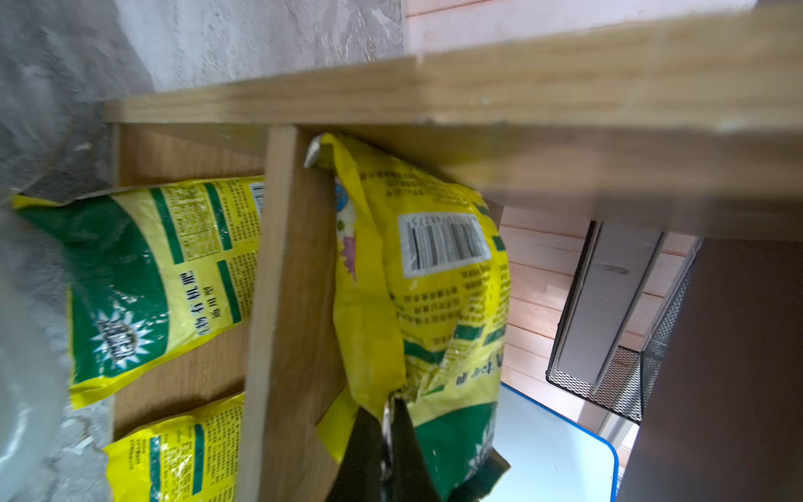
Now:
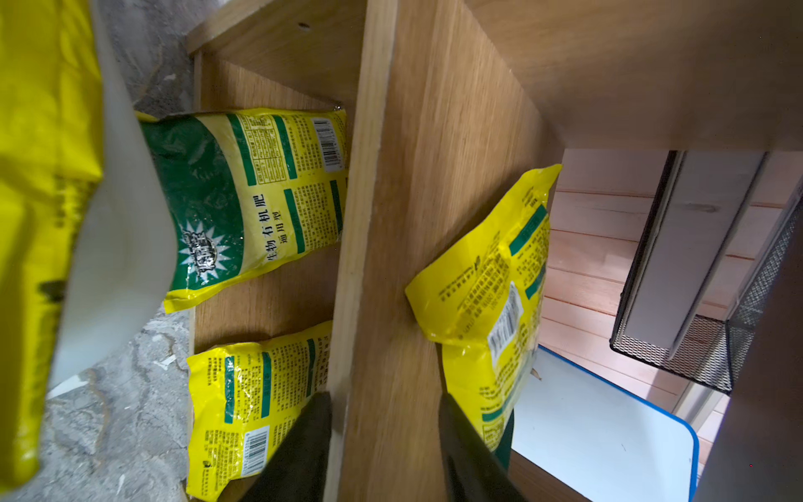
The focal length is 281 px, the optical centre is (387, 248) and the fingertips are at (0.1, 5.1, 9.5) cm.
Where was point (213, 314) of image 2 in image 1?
[137, 392]
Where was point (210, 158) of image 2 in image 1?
[128, 242]
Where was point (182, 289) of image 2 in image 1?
[96, 377]
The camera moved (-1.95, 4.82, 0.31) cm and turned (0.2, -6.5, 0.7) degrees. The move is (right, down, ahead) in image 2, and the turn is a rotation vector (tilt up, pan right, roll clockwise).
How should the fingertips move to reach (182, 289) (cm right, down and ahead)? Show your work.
Same point in image 1: (96, 377)
Lens distortion: small
Without the rotation = (96, 377) rotated by (-0.2, 6.5, -0.7) degrees = (156, 368)
Parallax in y = 368 − 289 = 79 px
Pixels from centre = 368 − 248 = 120 px
Depth = (focal length × move down − pixels from centre × move ahead) / parallax = (281 × 4.82 − 120 × 0.31) / 79 = (1354.42 − 37.2) / 79 = 1317.22 / 79 = 16.7 cm
Right of the camera = (x − centre x) × depth / focal length = (182 − 387) × 16.7 / 281 = -12.2 cm
Down from the camera = (y − centre y) × depth / focal length = (289 − 248) × 16.7 / 281 = 2.4 cm
From the fingertips = (right, down, depth) − fingertips = (-12.2, 2.4, 16.7) − (0.1, 5.1, 9.5) = (-12.3, -2.7, 7.2) cm
Would the fingertips close on that exact spot? no
